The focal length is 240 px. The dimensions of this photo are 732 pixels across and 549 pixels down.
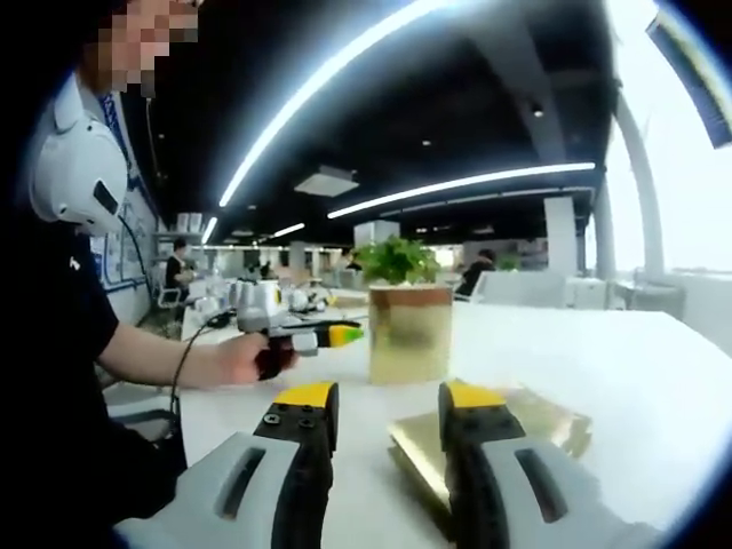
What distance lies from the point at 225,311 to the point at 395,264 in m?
0.67

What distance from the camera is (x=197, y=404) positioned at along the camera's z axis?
21.9 centimetres

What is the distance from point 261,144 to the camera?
2.40 m

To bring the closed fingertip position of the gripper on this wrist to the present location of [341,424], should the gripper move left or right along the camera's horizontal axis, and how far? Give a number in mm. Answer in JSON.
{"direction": "left", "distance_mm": 62}

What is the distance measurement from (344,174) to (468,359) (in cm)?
397.7

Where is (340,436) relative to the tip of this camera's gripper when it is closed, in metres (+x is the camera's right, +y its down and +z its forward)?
(-0.060, 0.120, 0.091)

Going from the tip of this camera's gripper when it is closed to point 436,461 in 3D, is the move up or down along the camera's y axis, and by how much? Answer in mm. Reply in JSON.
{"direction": "down", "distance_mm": 76}

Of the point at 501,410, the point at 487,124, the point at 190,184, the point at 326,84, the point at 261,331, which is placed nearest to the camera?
the point at 501,410

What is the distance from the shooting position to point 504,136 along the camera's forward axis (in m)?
2.74

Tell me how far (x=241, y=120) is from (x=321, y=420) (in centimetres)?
341.0

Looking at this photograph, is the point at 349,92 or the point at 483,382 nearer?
the point at 483,382

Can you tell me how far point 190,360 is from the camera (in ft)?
0.83

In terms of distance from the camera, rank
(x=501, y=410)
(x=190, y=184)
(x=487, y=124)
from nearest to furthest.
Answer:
1. (x=501, y=410)
2. (x=487, y=124)
3. (x=190, y=184)

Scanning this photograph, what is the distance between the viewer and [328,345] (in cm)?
31.7

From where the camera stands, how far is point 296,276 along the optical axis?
161.3 centimetres

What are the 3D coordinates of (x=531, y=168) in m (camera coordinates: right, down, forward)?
(2.529, -1.845, 3.364)

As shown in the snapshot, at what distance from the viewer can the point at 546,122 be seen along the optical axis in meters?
2.22

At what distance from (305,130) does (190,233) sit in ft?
13.24

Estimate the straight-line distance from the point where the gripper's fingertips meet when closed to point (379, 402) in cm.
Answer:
21.1

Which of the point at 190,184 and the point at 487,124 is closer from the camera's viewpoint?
the point at 487,124

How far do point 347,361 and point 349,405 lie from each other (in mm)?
164

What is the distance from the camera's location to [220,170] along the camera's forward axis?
10.540ft

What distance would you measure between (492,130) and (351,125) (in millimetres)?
1895

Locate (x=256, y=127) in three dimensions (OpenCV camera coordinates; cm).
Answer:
(-167.9, -192.9, 241.2)

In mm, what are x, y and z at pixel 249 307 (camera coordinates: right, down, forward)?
(-192, 45, 304)

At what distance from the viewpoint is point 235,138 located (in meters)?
2.52

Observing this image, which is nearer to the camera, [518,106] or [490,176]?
[518,106]
